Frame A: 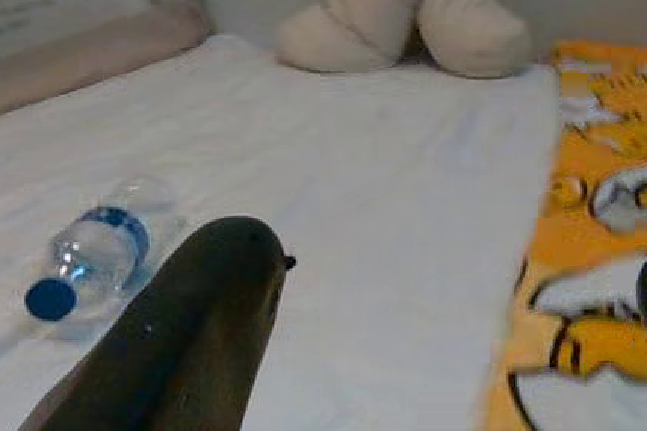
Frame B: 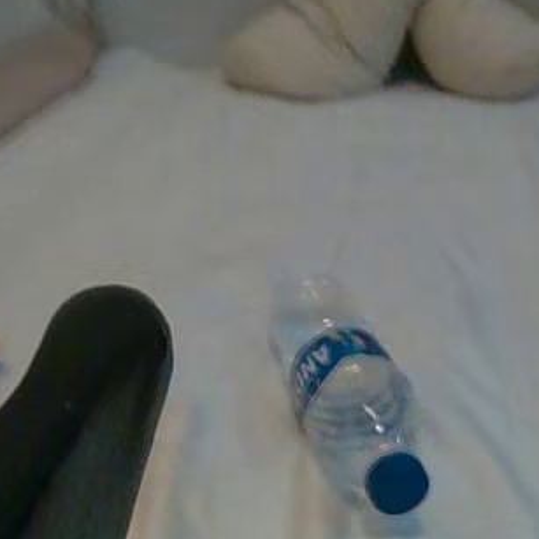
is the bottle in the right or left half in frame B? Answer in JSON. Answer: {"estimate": "right"}
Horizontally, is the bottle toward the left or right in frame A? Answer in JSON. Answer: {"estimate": "left"}
